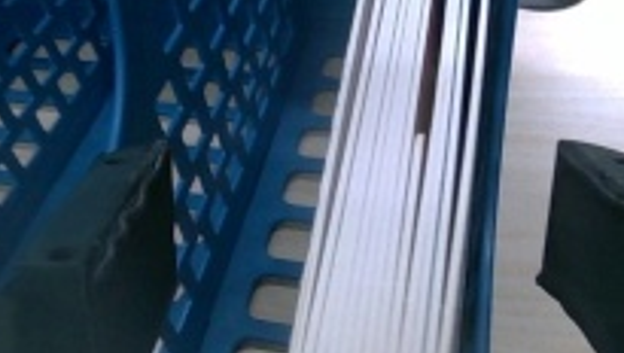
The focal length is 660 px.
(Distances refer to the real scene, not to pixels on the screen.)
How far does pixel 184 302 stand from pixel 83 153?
106mm

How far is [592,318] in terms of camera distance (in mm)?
91

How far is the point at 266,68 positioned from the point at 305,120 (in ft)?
0.108

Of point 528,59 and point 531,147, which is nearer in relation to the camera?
point 531,147

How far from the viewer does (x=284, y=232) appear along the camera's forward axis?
244mm

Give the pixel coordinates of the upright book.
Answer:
[406, 193]

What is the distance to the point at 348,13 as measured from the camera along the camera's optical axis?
0.973ft

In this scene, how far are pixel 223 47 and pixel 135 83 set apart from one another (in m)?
0.057

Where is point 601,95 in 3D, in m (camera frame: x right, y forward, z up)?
(0.121, 0.276, 0.034)

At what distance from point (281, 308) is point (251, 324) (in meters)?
0.012

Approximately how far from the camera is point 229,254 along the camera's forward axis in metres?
0.233

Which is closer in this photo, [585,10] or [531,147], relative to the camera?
[531,147]

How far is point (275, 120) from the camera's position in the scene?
0.892ft

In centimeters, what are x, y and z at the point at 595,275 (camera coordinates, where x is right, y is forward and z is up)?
(3.8, 8.9, -1.3)

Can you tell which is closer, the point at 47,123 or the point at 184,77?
the point at 184,77

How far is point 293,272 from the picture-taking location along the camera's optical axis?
0.752 feet

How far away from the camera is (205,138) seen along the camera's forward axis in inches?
7.96

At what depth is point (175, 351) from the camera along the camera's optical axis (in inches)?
7.81
